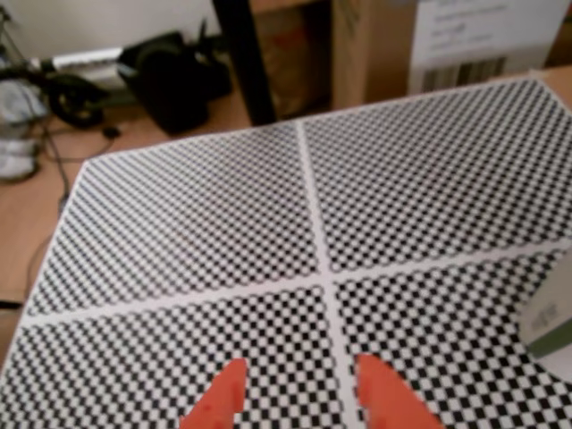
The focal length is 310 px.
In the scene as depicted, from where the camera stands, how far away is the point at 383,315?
0.227 meters

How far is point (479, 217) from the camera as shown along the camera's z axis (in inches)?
10.10

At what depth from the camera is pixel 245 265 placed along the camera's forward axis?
257 mm

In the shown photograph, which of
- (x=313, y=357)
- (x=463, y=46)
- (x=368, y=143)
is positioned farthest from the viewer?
(x=463, y=46)

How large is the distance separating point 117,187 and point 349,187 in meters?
0.232

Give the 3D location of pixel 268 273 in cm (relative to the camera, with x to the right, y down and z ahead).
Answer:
(-1.3, 4.4, 25.2)

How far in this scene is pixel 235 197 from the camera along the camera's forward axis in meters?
0.292

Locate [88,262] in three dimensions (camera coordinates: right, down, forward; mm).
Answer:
(-174, 39, 276)

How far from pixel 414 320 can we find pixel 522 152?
195 millimetres

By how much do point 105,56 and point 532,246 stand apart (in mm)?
1401

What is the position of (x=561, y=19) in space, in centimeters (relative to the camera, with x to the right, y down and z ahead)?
(39.9, -28.7, 42.6)

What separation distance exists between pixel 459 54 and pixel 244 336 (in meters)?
0.513

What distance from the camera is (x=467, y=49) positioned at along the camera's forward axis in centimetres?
46.7

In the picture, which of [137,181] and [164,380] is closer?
[164,380]

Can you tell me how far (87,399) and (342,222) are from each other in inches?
9.17

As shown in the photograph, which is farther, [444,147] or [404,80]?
[404,80]

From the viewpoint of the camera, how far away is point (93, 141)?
4.771 feet

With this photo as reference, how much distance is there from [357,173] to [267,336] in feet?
0.538

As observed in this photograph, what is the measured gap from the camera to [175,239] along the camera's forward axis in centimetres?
27.6

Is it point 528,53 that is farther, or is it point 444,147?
point 528,53

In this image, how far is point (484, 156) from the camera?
28.7 centimetres

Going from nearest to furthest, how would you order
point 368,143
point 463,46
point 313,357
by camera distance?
point 313,357
point 368,143
point 463,46

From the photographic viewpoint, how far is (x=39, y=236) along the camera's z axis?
1209mm
